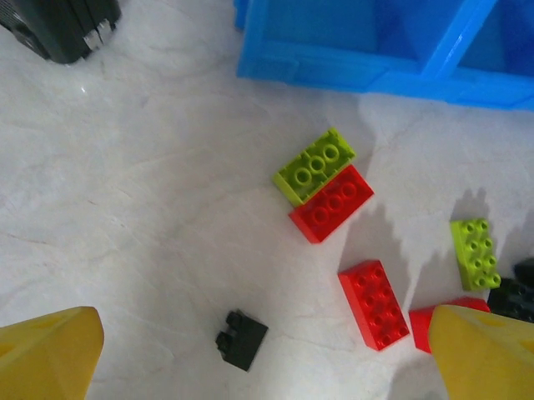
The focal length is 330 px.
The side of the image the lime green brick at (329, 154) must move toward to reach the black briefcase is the left.
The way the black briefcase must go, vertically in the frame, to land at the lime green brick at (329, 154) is down.
